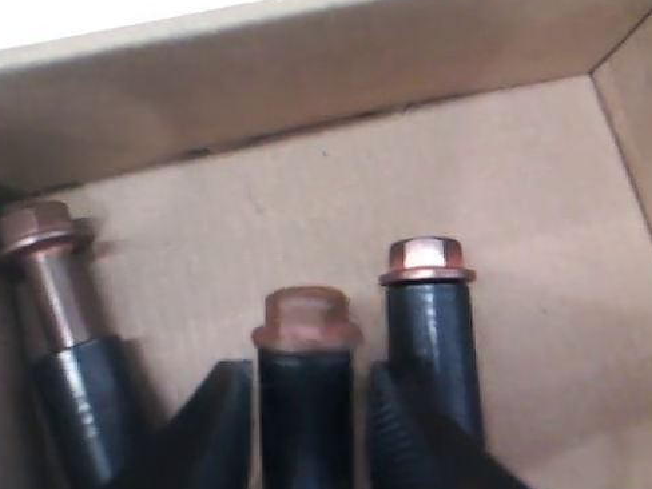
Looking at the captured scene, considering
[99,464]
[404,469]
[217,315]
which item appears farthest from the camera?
[217,315]

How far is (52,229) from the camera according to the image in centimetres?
12.2

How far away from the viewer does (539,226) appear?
16.3cm

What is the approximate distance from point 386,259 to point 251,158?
38 mm

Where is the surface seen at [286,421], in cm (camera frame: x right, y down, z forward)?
(-0.6, 2.8, 10.4)

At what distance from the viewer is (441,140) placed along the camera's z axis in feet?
0.524

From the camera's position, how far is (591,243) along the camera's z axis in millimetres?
164

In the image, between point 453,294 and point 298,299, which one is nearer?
point 298,299

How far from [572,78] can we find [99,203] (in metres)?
0.120

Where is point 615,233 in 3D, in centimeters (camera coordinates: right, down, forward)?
(7.1, -0.3, 16.5)

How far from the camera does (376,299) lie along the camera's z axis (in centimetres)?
14.7

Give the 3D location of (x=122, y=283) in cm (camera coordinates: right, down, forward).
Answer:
(-4.3, 0.8, 13.8)

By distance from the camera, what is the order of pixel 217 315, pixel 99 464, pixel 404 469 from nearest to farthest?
pixel 404 469 → pixel 99 464 → pixel 217 315

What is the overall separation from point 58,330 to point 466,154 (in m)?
0.100

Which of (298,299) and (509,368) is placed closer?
(298,299)

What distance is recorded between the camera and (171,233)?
14.3 cm

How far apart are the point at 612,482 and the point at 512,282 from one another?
1.91 inches

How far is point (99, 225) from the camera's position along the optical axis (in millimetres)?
141

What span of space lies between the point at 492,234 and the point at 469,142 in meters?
0.023

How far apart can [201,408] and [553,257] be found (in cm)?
10.1

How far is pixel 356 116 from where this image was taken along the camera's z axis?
15.5cm

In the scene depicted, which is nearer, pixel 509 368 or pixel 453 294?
pixel 453 294

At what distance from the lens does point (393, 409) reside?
99 millimetres
